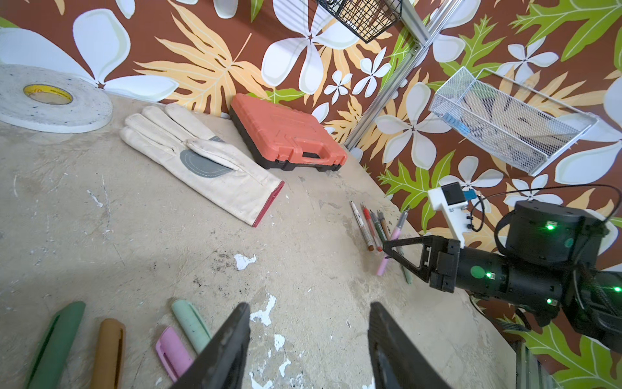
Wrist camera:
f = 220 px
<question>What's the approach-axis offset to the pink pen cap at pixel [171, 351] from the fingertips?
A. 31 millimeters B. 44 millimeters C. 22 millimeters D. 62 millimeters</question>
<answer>B.</answer>
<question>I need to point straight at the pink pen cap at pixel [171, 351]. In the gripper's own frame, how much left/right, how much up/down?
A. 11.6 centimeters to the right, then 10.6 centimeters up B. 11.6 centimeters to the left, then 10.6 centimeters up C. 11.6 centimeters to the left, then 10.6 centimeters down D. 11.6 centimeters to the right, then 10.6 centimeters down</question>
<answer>C.</answer>
